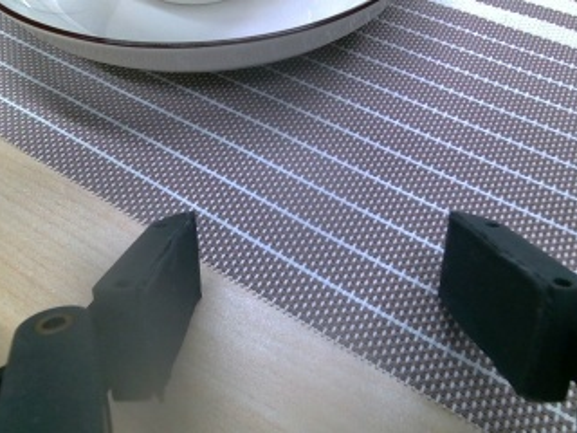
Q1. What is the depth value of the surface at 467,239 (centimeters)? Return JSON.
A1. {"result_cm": 8.3}

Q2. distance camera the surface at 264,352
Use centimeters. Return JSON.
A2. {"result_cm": 9.9}

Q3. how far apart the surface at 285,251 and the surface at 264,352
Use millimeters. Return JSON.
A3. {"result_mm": 28}

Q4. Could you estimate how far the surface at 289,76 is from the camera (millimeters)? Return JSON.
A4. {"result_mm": 149}

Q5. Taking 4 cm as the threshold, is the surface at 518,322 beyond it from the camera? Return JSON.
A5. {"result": true}

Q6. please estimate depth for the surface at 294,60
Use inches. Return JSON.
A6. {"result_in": 6.0}

